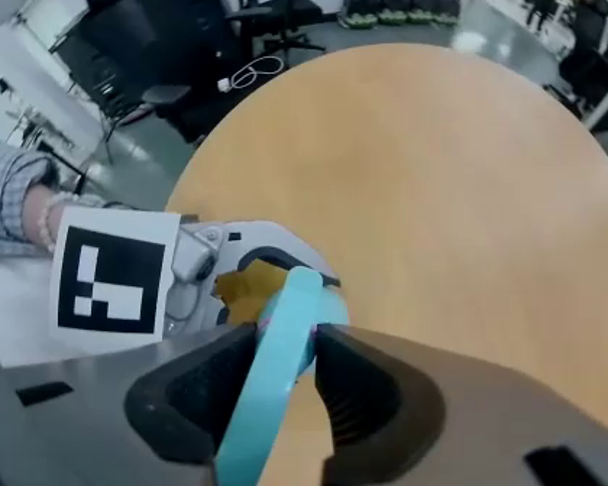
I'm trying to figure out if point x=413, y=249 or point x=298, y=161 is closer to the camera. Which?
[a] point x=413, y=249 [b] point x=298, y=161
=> a
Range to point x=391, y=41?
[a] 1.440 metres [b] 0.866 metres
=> a
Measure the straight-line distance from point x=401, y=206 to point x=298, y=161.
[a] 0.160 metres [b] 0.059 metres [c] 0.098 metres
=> a
